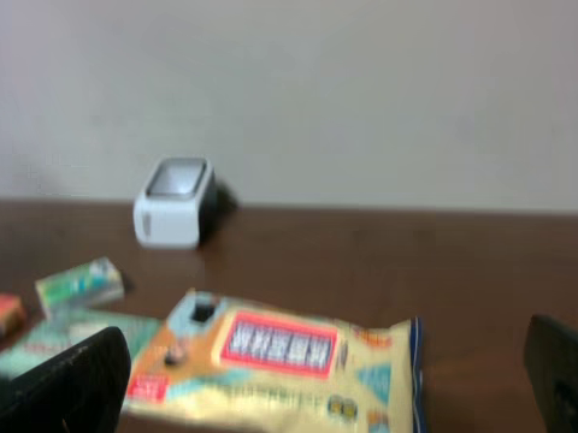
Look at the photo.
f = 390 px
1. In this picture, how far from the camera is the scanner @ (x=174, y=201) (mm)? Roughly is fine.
516 mm
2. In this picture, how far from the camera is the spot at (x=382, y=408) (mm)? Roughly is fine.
248 mm
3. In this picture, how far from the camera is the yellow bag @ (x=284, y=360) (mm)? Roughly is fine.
282 mm
